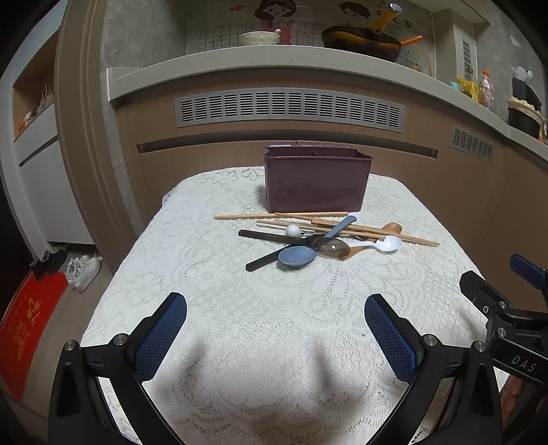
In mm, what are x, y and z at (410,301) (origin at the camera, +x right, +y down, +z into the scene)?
(166, 86, 210)

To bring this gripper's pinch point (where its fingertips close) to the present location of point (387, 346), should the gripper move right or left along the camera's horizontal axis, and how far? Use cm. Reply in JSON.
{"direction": "right", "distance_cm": 5.2}

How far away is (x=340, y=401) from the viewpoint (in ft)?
0.429

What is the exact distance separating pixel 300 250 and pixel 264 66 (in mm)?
398

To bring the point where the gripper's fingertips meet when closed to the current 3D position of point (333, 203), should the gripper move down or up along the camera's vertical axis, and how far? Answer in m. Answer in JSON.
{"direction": "up", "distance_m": 0.085}

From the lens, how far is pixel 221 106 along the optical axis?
1.394ft

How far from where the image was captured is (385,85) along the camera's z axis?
379 mm

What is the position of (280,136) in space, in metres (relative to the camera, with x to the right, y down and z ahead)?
(0.014, -0.234, 0.481)

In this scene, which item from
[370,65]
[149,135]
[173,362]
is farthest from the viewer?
[149,135]

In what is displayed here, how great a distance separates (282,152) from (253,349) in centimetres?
32.3

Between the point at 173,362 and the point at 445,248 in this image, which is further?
the point at 445,248

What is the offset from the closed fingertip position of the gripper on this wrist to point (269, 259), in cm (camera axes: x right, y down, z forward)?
(-0.7, 0.2, 14.3)

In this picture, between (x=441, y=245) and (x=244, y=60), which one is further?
(x=244, y=60)

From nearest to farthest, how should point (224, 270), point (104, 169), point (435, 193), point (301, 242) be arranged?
point (224, 270) → point (301, 242) → point (104, 169) → point (435, 193)

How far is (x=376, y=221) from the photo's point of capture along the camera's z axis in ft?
1.158

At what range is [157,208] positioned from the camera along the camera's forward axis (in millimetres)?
588

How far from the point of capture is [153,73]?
33.6cm

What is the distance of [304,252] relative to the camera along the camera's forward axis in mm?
279

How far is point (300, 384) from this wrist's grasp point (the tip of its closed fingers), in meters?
0.102

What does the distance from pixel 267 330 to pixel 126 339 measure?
6.00 inches

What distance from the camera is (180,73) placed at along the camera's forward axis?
1.139 feet

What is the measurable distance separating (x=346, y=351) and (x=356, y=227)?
0.648 ft

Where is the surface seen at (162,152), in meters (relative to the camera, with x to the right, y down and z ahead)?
(-0.307, -0.214, 0.486)

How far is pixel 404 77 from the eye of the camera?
336 mm

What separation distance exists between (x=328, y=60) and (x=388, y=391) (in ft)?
1.851

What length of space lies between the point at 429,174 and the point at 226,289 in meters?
0.646

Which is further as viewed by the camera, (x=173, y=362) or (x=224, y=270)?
(x=224, y=270)
